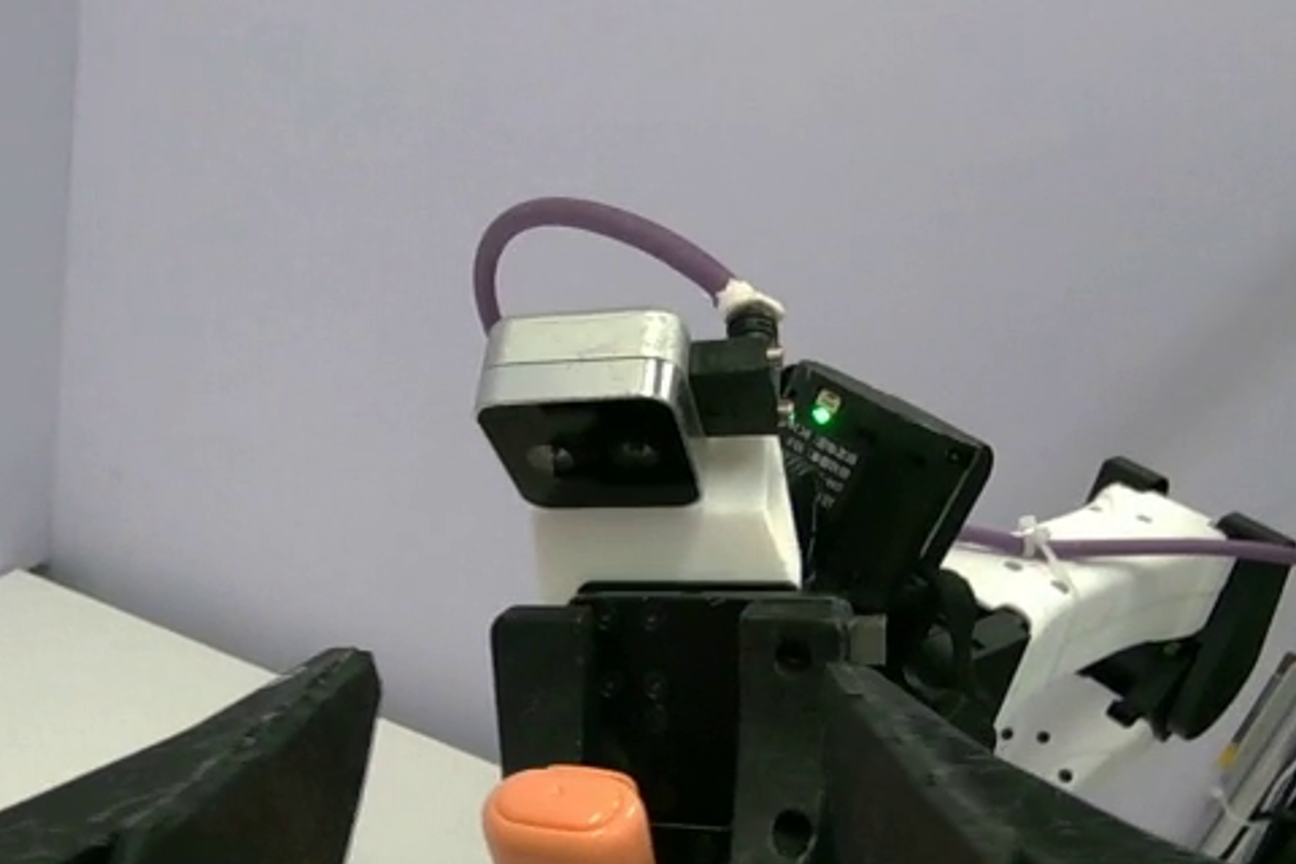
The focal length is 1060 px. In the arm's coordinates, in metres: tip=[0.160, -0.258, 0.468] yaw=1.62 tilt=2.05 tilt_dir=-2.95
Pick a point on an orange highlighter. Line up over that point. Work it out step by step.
Orange highlighter: pixel (565, 824)
Spot straight below the gripper: (568, 758)
Gap right in the picture ≈ 0.001 m
Gap up in the picture ≈ -0.013 m
Picture right, in the arm's axes = (cos(yaw), sin(yaw)) = (cos(1.62), sin(1.62)) = (-0.049, 0.999)
Picture up, in the arm's axes = (-sin(yaw), cos(yaw)) = (-0.999, -0.049)
Move = gap right · picture right + gap up · picture up = 0.001 · (-0.049, 0.999) + (-0.013) · (-0.999, -0.049) = (0.013, 0.002) m
New position = tip + move = (0.160, -0.258) + (0.013, 0.002) = (0.173, -0.256) m
Length of the move = √(0.013² + 0.002²) = 0.013 m
Lined up before the move (within 0.02 m)? 0.013 < 0.02, so yes
